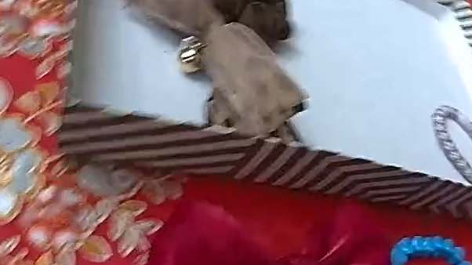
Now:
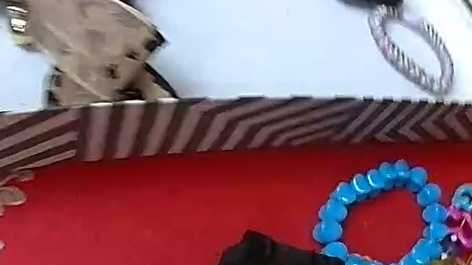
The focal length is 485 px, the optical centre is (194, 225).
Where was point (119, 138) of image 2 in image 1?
[268, 167]
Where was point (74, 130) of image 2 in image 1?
[240, 153]
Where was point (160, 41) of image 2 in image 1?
[304, 102]
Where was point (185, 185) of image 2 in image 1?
[296, 213]
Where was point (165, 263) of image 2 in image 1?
out of view
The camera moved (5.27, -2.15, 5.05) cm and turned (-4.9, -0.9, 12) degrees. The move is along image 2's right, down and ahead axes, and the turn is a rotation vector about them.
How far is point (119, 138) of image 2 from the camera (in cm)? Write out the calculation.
In image 1: (268, 167)
Lens distortion: small
Corrected for the turn = (268, 167) rotated by (4.9, 0.9, -12) degrees = (259, 109)
Parallax in x = 259 − 119 = 140 px
Pixels from centre = 259 − 194 = 65 px
Depth = (focal length × move right − pixels from centre × move ahead) ÷ parallax = (485 × 5.27 − 65 × 5.05) ÷ 140 = (2555.95 − 328.25) ÷ 140 = 2227.7 ÷ 140 = 15.9 cm
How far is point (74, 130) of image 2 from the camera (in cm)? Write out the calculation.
In image 1: (240, 153)
Lens distortion: small
Corrected for the turn = (240, 153) rotated by (4.9, 0.9, -12) degrees = (228, 101)
Parallax in x = 228 − 74 = 154 px
Pixels from centre = 228 − 194 = 34 px
Depth = (focal length × move right − pixels from centre × move ahead) ÷ parallax = (485 × 5.27 − 34 × 5.05) ÷ 154 = (2555.95 − 171.7) ÷ 154 = 2384.25 ÷ 154 = 15.5 cm
